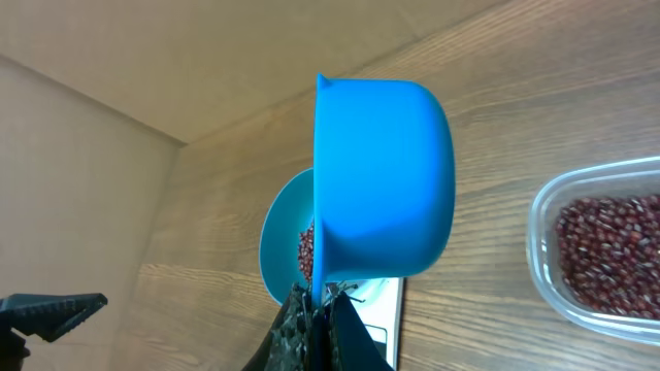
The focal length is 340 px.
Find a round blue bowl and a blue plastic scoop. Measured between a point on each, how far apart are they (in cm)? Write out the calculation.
Round blue bowl: at (290, 216), depth ≈ 46.3 cm
Blue plastic scoop: at (384, 153), depth ≈ 10.4 cm
Offset in the image plane ≈ 8.8 cm
Depth offset = 46.3 - 10.4 = 35.9 cm
Total distance = √(offset in the image plane² + depth offset²) = √(8.8² + 35.9²) = 37.0 cm
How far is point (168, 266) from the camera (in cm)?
84.6
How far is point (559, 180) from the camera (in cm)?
25.7
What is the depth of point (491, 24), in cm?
43.9
